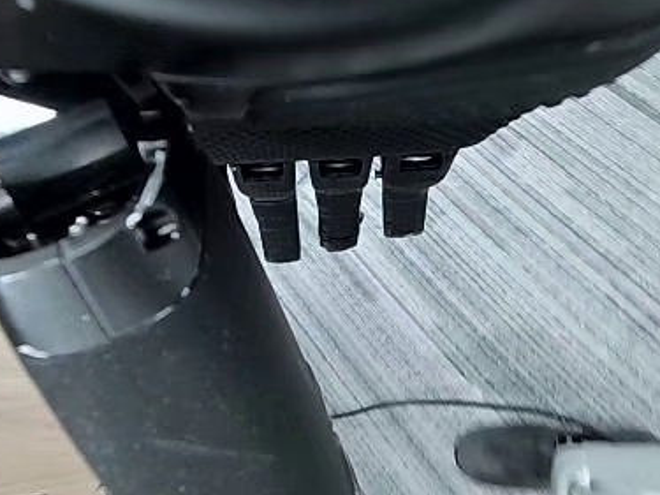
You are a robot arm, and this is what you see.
[request] What's the distance from my viewpoint to point (564, 148)?
1. 64.5 centimeters
2. 45.0 centimeters
[reply] 1. 64.5 centimeters
[request] Is point (416, 351) nearer the camera than point (282, 168) is?
1. Yes
2. No
[reply] 2. No
[request] Determine whether point (630, 136) or point (402, 13) is closer to the camera.
1. point (630, 136)
2. point (402, 13)
[reply] 2. point (402, 13)
[request] Estimate the true distance between point (282, 168) and point (402, 13).
1. 5.5 centimeters
2. 8.4 centimeters
[reply] 1. 5.5 centimeters
[request] What's the 3D distance point (416, 351) to point (630, 136)?
1. 19.5 centimeters
2. 56.9 centimeters
3. 33.3 centimeters
4. 11.5 centimeters
[reply] 3. 33.3 centimeters
[request] Has point (518, 432) got more than 38 centimeters of space between it and the camera?
1. No
2. Yes
[reply] 2. Yes
[request] Now find how far point (646, 272) is from point (564, 148).
1. 3.2 centimeters
2. 9.5 centimeters
3. 16.3 centimeters
4. 5.5 centimeters
[reply] 3. 16.3 centimeters
[request] From where this photo was taken, how far away is point (646, 272)?
1. 28.2 centimeters
2. 84.8 centimeters
3. 40.7 centimeters
4. 58.8 centimeters
[reply] 4. 58.8 centimeters
